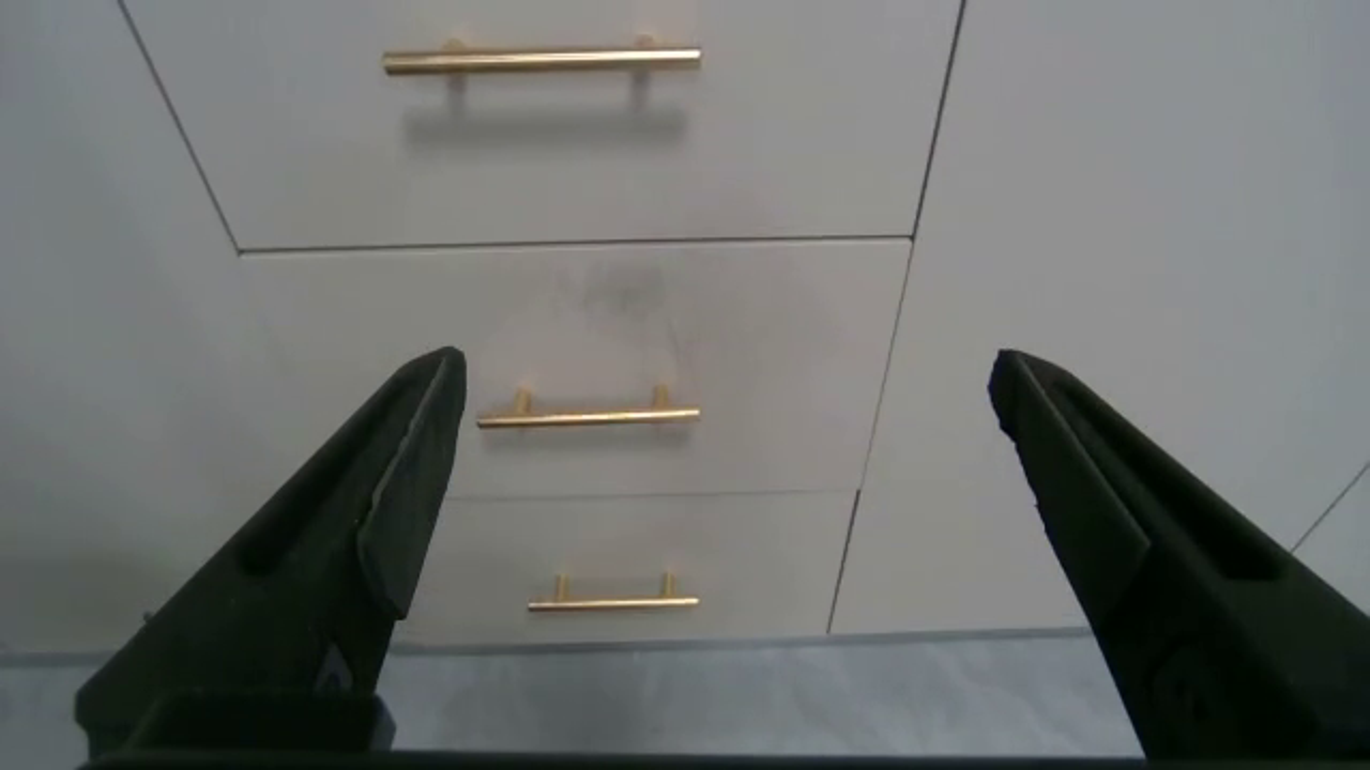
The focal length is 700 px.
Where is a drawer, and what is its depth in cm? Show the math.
Position in the image: (758, 146)
Edge pixels: (183, 125), (932, 125)
Span in the image = 932 - 183 = 749 px
Physical span: about 37.5 cm
Distance from the camera = focal length * physical span / span in the image = 700 * 37.5 / 749 = 35.0 cm
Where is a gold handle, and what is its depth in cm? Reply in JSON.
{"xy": [634, 602], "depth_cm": 62.7}
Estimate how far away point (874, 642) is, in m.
0.77
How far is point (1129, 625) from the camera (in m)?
0.09
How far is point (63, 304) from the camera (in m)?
0.41
